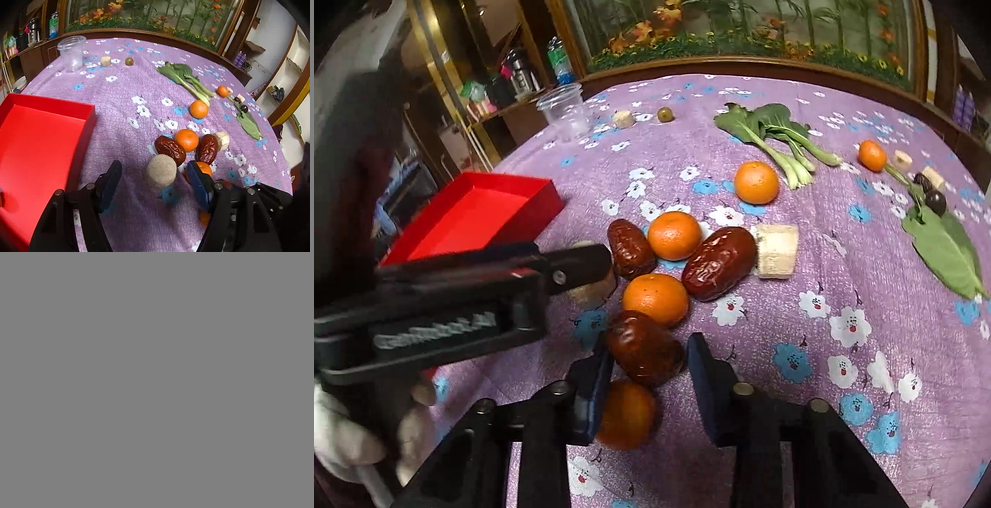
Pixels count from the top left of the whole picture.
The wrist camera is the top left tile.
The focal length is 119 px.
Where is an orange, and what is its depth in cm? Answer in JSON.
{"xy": [186, 140], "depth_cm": 15.2}
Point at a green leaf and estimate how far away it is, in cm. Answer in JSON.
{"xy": [249, 124], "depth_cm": 25.5}
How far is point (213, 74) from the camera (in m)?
0.419
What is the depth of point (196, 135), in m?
0.158
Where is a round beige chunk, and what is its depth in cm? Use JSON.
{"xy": [160, 171], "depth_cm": 11.3}
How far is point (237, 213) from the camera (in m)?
0.056
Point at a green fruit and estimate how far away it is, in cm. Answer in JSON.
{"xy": [129, 61], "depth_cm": 27.2}
